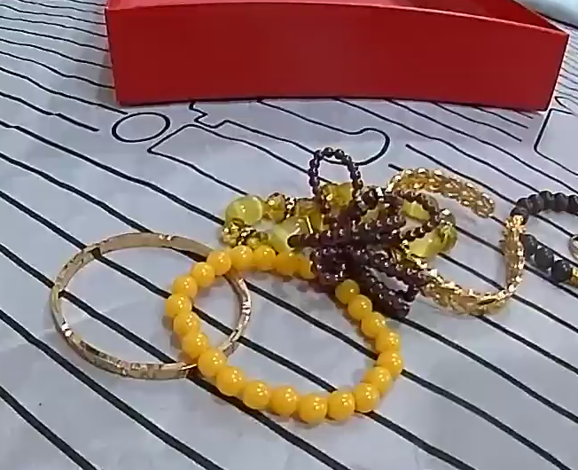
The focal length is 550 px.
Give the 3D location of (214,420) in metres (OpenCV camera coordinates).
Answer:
(-0.018, 0.047, 0.131)

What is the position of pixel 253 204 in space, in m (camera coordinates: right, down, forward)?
(-0.012, -0.011, 0.189)

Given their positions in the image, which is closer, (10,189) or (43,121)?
(10,189)

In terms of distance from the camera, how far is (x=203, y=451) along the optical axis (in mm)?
124

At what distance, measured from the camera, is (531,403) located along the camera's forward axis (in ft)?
0.479

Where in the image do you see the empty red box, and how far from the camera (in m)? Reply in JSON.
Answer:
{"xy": [335, 53], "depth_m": 0.254}

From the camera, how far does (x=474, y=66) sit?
0.875ft

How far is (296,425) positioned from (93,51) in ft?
0.864

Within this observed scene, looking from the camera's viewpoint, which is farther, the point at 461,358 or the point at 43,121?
the point at 43,121

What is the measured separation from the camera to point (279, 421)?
0.438 ft

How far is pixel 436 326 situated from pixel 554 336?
0.147ft

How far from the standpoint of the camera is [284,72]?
0.842 feet

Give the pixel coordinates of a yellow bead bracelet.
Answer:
(284,336)

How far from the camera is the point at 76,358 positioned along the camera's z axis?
14.1cm

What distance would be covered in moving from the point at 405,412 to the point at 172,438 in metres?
0.062

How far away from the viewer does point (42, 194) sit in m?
0.194

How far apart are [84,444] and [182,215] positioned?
0.303 ft

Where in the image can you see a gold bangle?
(149, 304)

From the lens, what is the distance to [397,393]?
14.4cm

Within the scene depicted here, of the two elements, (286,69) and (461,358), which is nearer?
(461,358)
